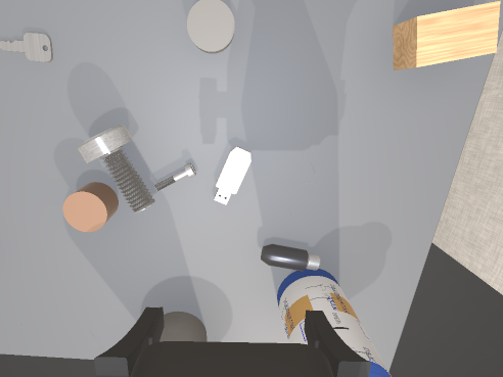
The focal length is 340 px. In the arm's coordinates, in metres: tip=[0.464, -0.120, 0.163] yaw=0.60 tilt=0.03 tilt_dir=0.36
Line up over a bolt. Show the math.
Bolt: at (177, 177)
Going straight down, the gripper lands at: (231, 208)
Offset right in the image: about -0.044 m
Offset up in the image: about 0.029 m
Image right, in the arm's axes = (cos(yaw), sin(yaw)) = (cos(0.60), sin(0.60)) = (0.825, 0.565)
Image up, in the arm's axes = (-sin(yaw), cos(yaw)) = (-0.565, 0.825)
Move = offset right * image right + offset up * image up = -0.044 * (0.825, 0.565) + 0.029 * (-0.565, 0.825) = (-0.053, -0.001) m
Target = tip + move = (0.464, -0.120) + (-0.053, -0.001) = (0.411, -0.121) m
Length of the move = sqrt((-0.053)^2 + (-0.001)^2) = 0.053 m
Lined up already (within 0.02 m)? 0.053 >= 0.02, so no
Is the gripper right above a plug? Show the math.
Plug: at (232, 174)
Going straight down, the gripper lands at: (231, 208)
Offset right in the image: about 0.000 m
Offset up in the image: about 0.032 m
Image right, in the arm's axes = (cos(yaw), sin(yaw)) = (cos(0.60), sin(0.60)) = (0.825, 0.565)
Image up, in the arm's axes = (-sin(yaw), cos(yaw)) = (-0.565, 0.825)
Move = offset right * image right + offset up * image up = 0.000 * (0.825, 0.565) + 0.032 * (-0.565, 0.825) = (-0.018, 0.026) m
Target = tip + move = (0.464, -0.120) + (-0.018, 0.026) = (0.446, -0.094) m
Length of the move = sqrt((-0.018)^2 + 0.026^2) = 0.032 m
Lined up (within 0.02 m)? 0.032 >= 0.02, so no
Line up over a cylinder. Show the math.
Cylinder: at (90, 206)
Going straight down, the gripper lands at: (231, 208)
Offset right in the image: about -0.108 m
Offset up in the image: about 0.010 m
Image right, in the arm's axes = (cos(yaw), sin(yaw)) = (cos(0.60), sin(0.60)) = (0.825, 0.565)
Image up, in the arm's axes = (-sin(yaw), cos(yaw)) = (-0.565, 0.825)
Move = offset right * image right + offset up * image up = -0.108 * (0.825, 0.565) + 0.010 * (-0.565, 0.825) = (-0.095, -0.053) m
Target = tip + move = (0.464, -0.120) + (-0.095, -0.053) = (0.369, -0.173) m
Length of the move = sqrt((-0.095)^2 + (-0.053)^2) = 0.109 m
Lined up already (within 0.02 m)? 0.109 >= 0.02, so no
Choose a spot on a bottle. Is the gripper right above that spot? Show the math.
Bottle: at (344, 320)
Going straight down, the gripper lands at: (231, 208)
Offset right in the image: about 0.082 m
Offset up in the image: about -0.059 m
Image right, in the arm's axes = (cos(yaw), sin(yaw)) = (cos(0.60), sin(0.60)) = (0.825, 0.565)
Image up, in the arm's axes = (-sin(yaw), cos(yaw)) = (-0.565, 0.825)
Move = offset right * image right + offset up * image up = 0.082 * (0.825, 0.565) + (-0.059) * (-0.565, 0.825) = (0.101, -0.002) m
Target = tip + move = (0.464, -0.120) + (0.101, -0.002) = (0.565, -0.122) m
Length of the move = sqrt(0.101^2 + (-0.002)^2) = 0.101 m
Lined up (within 0.02 m)? 0.101 >= 0.02, so no
